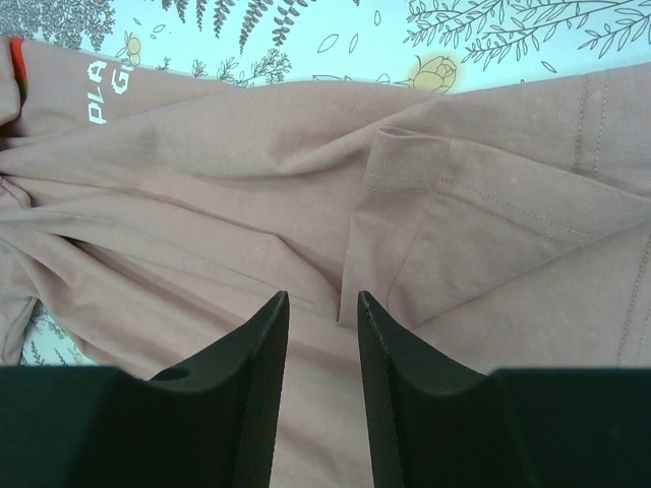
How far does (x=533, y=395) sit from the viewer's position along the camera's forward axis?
3.3 centimetres

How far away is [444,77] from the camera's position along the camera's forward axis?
0.583 ft

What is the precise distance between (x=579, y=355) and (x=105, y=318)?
0.292m

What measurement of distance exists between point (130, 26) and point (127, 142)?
7.6cm

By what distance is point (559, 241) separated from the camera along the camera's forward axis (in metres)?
0.151

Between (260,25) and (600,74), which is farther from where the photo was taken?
(260,25)

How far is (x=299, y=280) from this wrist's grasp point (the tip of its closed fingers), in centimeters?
6.3

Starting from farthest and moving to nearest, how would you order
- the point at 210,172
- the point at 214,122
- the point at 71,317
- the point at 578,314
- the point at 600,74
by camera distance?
the point at 71,317 → the point at 210,172 → the point at 214,122 → the point at 578,314 → the point at 600,74

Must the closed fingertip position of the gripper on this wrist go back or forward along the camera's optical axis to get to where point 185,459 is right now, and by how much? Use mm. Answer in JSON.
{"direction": "back", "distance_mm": 97}

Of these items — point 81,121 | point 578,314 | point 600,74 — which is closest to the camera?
point 600,74

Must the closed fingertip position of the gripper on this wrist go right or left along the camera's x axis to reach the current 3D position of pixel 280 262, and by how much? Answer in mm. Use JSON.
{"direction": "left", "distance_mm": 23}

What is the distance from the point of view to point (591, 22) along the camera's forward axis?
0.154 metres

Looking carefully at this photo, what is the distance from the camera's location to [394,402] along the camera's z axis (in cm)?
6.6

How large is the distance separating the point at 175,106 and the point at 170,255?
0.087 m

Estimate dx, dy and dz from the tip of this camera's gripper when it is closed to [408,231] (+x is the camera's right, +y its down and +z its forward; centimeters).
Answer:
(4.0, -2.7, 3.7)

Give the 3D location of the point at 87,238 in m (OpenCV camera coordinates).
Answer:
(-0.157, -0.007, 0.261)

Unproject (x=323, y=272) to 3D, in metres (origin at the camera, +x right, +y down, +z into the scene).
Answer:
(-0.001, 0.013, 0.213)

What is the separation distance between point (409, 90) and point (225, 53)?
4.24 inches

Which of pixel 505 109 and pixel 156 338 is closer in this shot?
pixel 505 109

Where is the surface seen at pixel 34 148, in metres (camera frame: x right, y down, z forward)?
(-0.190, -0.065, 0.257)

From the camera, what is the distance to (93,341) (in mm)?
271

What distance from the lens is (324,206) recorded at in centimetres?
20.8

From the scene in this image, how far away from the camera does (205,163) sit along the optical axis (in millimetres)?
211

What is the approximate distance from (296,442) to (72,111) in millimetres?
252

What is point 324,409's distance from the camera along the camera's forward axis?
0.228m

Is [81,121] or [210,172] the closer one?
[210,172]

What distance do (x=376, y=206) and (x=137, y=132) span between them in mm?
137
